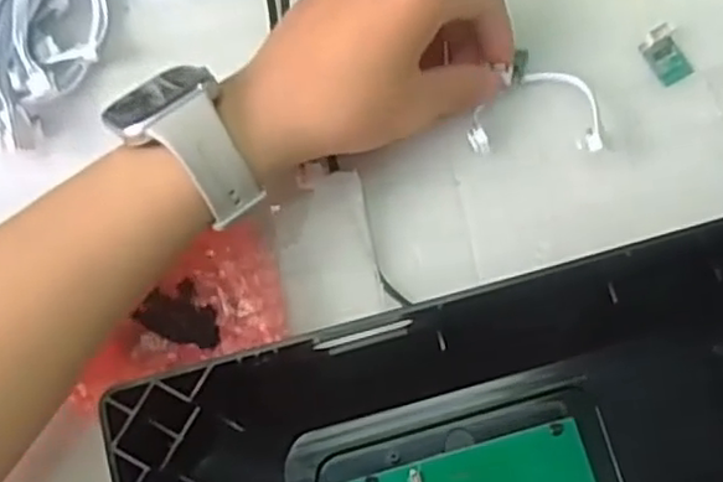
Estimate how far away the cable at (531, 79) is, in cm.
36.7
